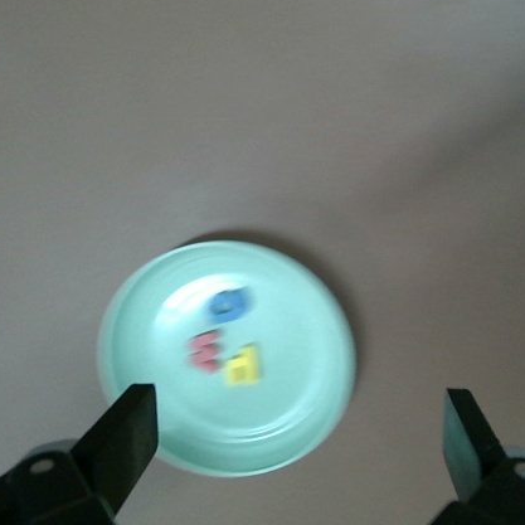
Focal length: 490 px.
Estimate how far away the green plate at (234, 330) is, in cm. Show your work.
Actual span ≈ 19.9 cm
Edge pixels: (148, 264), (312, 449)
Span in pixels = √((312 - 148)² + (449 - 264)²) = 247 px
Distance from the camera = focal length × actual span / span in pixels = 490 × 19.9 / 247 = 39.5 cm
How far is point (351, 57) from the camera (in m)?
0.372
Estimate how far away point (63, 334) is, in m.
0.415
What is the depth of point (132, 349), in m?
0.405
